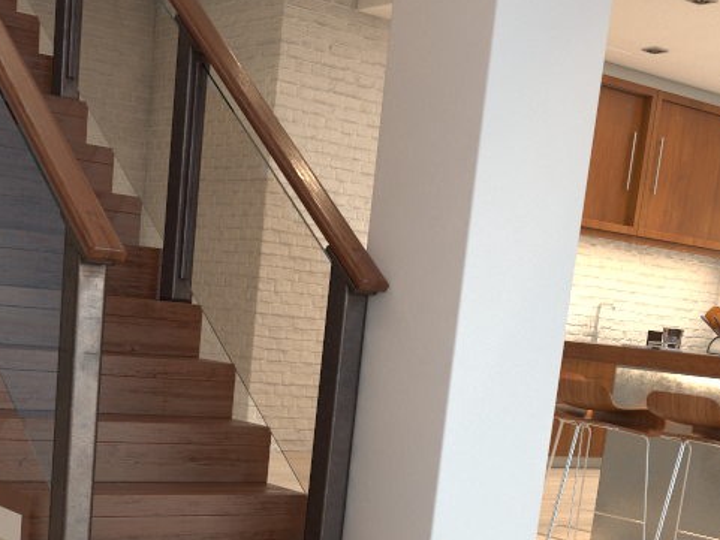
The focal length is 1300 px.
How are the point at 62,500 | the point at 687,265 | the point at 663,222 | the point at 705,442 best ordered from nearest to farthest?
the point at 62,500, the point at 705,442, the point at 663,222, the point at 687,265

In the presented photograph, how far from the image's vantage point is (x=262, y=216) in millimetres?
4505

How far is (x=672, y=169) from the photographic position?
10.3 meters

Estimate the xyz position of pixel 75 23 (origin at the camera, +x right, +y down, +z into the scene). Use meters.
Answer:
(-1.16, -0.97, 5.67)

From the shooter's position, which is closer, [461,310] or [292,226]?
[461,310]

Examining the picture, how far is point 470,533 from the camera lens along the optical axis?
388cm

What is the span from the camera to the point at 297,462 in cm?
422

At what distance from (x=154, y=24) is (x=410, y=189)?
5.22 ft

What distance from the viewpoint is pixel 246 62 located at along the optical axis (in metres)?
8.90

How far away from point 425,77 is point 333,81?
4907 millimetres

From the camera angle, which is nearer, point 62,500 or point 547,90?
point 62,500

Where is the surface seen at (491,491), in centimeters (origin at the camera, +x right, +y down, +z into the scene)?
(40, 65, 392)

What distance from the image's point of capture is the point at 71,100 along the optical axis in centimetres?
561

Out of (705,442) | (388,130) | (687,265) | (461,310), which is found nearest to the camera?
(461,310)

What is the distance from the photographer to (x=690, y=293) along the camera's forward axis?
37.0ft

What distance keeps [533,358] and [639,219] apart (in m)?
6.33

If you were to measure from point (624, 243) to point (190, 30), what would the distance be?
6.46m

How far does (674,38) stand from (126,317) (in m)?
5.32

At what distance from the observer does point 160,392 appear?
4458mm

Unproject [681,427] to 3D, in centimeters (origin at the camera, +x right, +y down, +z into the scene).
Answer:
(138, 67, 570)

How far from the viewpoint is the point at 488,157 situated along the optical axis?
12.6ft

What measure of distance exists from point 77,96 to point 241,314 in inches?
63.9

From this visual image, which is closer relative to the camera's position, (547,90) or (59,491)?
(59,491)
